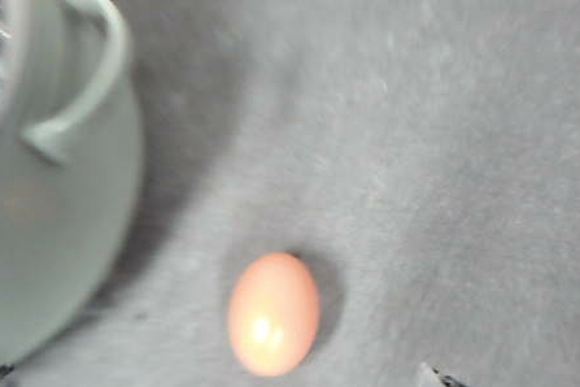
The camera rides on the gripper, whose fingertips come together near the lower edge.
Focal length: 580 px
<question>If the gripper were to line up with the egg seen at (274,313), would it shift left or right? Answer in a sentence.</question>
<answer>The lateral correction needed for the egg seen at (274,313) is to the right.</answer>
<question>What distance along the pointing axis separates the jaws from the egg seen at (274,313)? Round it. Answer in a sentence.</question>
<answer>Depth-wise, along the approach, the egg seen at (274,313) lies in front of the fingers by 13 cm.</answer>
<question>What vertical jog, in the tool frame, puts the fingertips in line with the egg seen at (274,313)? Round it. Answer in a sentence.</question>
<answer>The gripper's vertical error to the egg seen at (274,313), expressed in its own frame, is 4 cm down.</answer>
